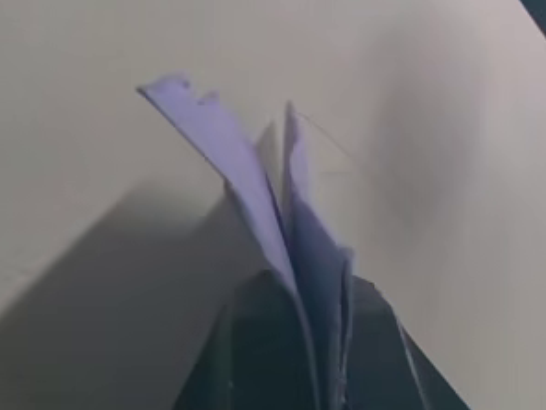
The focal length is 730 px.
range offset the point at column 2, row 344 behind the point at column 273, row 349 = 0.027 m
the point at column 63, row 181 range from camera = 0.122 m
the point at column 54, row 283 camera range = 0.110 m
